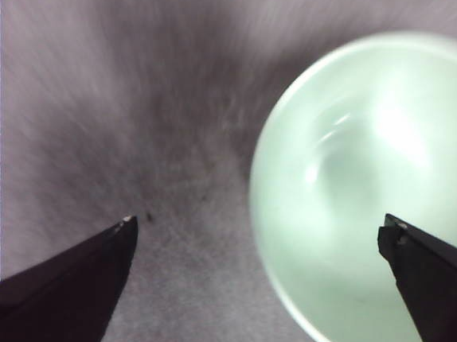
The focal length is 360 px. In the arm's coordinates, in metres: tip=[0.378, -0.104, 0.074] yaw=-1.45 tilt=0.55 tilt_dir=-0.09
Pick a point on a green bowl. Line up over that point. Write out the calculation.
Green bowl: pixel (393, 126)
Spot straight below the gripper: (256, 227)
Offset right in the picture ≈ 0.081 m
Offset up in the picture ≈ 0.055 m
Picture right, in the arm's axes = (cos(yaw), sin(yaw)) = (cos(-1.45), sin(-1.45)) = (0.121, -0.993)
Picture up, in the arm's axes = (-sin(yaw), cos(yaw)) = (0.993, 0.121)
Move = offset right × picture right + offset up × picture up = 0.081 × (0.121, -0.993) + 0.055 × (0.993, 0.121) = (0.064, -0.074) m
New position = tip + move = (0.378, -0.104) + (0.064, -0.074) = (0.442, -0.178) m
Distance to move = √(0.064² + (-0.074)²) = 0.098 m
Lined up already (within 0.02 m)? 0.098 ≥ 0.02, so no
